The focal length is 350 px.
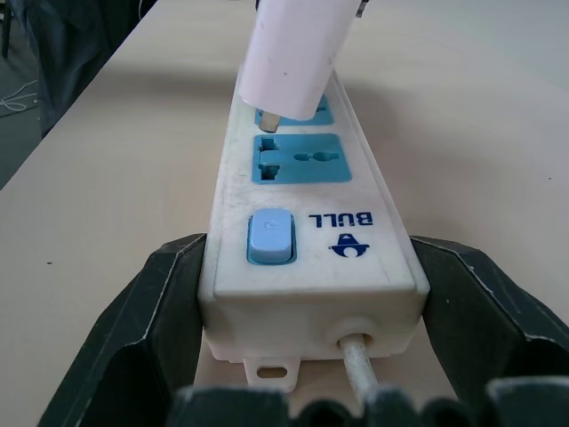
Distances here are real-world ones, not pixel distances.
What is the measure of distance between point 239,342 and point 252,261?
2.1 centimetres

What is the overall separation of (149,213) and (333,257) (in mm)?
96

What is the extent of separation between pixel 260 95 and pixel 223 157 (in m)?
0.035

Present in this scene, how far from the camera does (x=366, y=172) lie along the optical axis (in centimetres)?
11.2

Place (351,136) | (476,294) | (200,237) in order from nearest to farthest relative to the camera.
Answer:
(476,294), (200,237), (351,136)

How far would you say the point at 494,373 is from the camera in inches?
2.47

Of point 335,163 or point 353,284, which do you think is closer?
point 353,284

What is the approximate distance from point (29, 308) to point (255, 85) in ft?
0.337

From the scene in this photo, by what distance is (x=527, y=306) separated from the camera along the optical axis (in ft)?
0.204

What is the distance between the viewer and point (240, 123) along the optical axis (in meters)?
0.137

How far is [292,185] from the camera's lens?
0.347ft

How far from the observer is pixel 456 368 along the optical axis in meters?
0.073

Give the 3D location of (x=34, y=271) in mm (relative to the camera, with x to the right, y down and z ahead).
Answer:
(-89, 21, 125)

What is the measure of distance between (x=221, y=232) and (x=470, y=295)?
59mm

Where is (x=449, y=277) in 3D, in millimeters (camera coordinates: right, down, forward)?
(37, 14, 76)

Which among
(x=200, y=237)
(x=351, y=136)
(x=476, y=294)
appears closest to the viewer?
(x=476, y=294)

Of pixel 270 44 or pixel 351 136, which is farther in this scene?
pixel 351 136

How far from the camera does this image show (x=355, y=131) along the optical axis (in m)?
0.134

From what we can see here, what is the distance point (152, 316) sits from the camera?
0.061 metres

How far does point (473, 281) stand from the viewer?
68 mm

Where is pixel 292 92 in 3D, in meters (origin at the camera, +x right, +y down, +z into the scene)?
(0.003, -0.031, 0.091)

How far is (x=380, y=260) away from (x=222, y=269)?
0.125 ft
